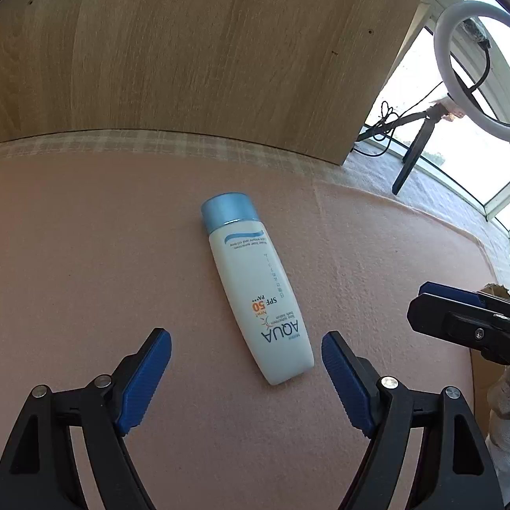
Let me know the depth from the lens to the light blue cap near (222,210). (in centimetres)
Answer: 18.0 centimetres
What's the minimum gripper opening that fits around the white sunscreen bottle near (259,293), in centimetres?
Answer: 4.5 centimetres
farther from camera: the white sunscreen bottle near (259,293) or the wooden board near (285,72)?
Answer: the wooden board
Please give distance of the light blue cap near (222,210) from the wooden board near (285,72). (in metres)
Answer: 0.191 metres
